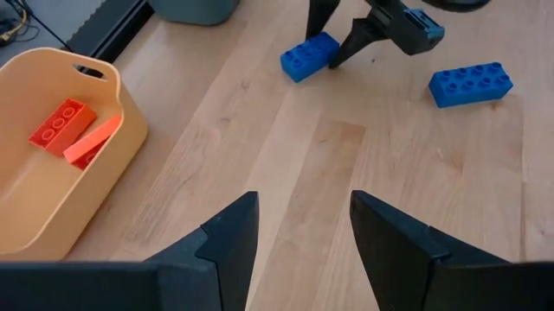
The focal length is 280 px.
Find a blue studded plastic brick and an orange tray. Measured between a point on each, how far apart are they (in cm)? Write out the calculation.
Blue studded plastic brick: pixel (476, 83), depth ≈ 26.8 cm
Orange tray: pixel (53, 193), depth ≈ 29.4 cm
Difference in the image plane ≈ 44.5 cm
Depth difference = 29.4 - 26.8 = 2.6 cm
Distance = √(difference in the image plane² + depth difference²) = √(44.5² + 2.6²) = 44.6 cm
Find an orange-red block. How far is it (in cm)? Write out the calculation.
Location: (72, 117)
Edge pixels: (44, 148), (83, 104)
Size in the image = √((83 - 44)² + (148 - 104)²) = 59 px
True size ≈ 6.3 cm
Distance from the camera = focal length × true size / size in the image = 280 × 6.3 / 59 = 29.9 cm
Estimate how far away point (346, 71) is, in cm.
32.1
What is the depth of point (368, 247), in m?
0.089
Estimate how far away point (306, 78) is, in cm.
32.4
